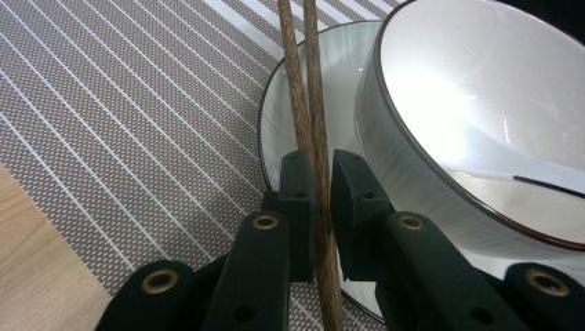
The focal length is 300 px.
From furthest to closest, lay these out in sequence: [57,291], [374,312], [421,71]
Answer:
[421,71], [57,291], [374,312]

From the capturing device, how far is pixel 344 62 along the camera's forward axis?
18.0 centimetres

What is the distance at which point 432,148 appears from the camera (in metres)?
0.140

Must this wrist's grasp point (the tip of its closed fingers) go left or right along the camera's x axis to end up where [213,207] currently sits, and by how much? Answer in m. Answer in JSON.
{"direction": "left", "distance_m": 0.048}

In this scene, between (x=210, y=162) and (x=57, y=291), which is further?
(x=210, y=162)

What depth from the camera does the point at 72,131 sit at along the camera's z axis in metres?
0.150

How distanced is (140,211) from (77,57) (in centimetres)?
10.6

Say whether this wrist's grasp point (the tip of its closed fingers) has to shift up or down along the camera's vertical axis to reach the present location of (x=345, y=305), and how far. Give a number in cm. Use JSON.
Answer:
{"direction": "down", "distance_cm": 5.5}

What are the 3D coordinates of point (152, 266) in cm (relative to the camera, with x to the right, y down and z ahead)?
(-2.9, 2.1, 6.2)

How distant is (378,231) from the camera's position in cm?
7.5

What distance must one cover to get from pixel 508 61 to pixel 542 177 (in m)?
0.063

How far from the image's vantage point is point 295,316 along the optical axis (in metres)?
0.126

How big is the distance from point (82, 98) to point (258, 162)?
101 millimetres

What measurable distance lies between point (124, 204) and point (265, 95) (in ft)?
0.269

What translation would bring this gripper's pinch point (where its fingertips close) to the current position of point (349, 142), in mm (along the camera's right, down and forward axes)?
(21, -19, 51)

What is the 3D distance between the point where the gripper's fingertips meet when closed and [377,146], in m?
0.025

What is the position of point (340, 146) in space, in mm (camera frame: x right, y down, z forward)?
(26, -10, 162)

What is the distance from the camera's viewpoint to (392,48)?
12.2cm

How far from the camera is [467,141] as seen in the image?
0.456ft

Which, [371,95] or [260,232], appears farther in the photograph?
[371,95]

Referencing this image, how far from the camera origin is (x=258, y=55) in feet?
0.639

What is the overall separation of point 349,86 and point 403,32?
5.6cm

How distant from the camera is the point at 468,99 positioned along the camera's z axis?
146mm

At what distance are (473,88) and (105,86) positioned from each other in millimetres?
194

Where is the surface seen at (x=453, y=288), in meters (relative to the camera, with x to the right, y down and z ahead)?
(0.028, 0.022, 0.052)

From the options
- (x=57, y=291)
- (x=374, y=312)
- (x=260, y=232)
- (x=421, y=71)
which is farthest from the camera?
(x=421, y=71)

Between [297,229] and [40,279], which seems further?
[40,279]
